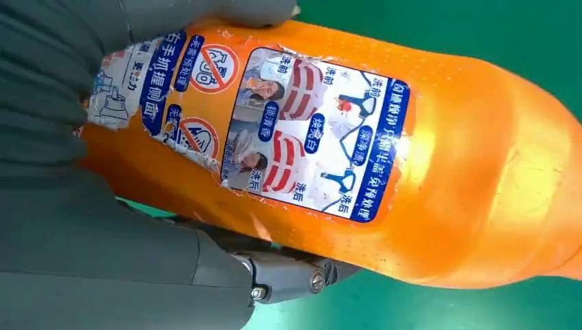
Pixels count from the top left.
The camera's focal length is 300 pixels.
deeper object, the spot at pixel (395, 284) vs the spot at pixel (253, 133) ... spot at pixel (395, 284)
viewer distance to the spot at pixel (416, 291) (centimeters) ... 16.5
